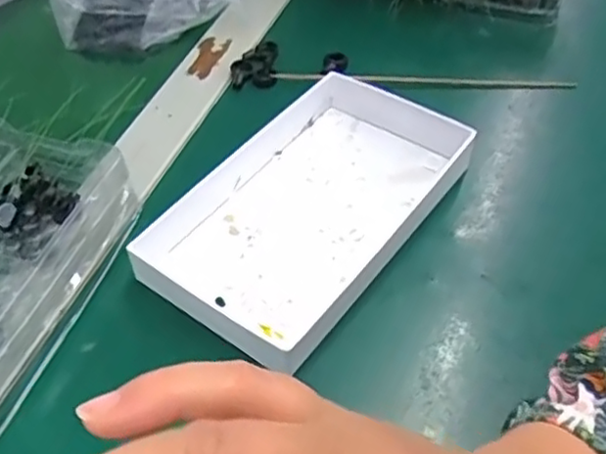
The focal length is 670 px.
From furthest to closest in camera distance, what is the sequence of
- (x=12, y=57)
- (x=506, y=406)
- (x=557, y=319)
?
1. (x=12, y=57)
2. (x=557, y=319)
3. (x=506, y=406)

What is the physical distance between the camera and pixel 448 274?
13.61 inches

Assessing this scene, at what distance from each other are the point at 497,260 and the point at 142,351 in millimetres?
183

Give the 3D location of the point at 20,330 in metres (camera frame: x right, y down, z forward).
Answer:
(-0.135, 0.049, 0.313)

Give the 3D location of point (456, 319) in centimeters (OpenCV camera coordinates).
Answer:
(7.4, 4.5, 32.8)

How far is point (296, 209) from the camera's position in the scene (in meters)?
0.368

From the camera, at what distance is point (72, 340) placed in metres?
0.320

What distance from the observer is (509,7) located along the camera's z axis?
1.640ft

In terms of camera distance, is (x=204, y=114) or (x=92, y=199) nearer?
(x=92, y=199)

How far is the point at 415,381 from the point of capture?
0.306 meters

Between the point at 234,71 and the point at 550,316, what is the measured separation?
25.8 centimetres

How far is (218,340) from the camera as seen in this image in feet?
1.050

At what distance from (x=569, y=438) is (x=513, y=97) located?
0.937 feet

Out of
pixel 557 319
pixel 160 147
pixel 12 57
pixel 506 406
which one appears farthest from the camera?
pixel 12 57

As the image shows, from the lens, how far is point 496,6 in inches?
19.78

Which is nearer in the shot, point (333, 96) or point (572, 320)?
point (572, 320)

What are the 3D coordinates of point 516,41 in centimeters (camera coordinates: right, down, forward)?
(15.7, -13.7, 50.4)

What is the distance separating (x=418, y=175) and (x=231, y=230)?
0.373 ft

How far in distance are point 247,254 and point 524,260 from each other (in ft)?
0.465

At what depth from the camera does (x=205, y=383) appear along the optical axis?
159 millimetres

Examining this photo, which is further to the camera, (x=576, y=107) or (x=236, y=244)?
(x=576, y=107)

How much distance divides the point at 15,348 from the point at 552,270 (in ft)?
0.875

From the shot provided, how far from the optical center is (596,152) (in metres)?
0.404
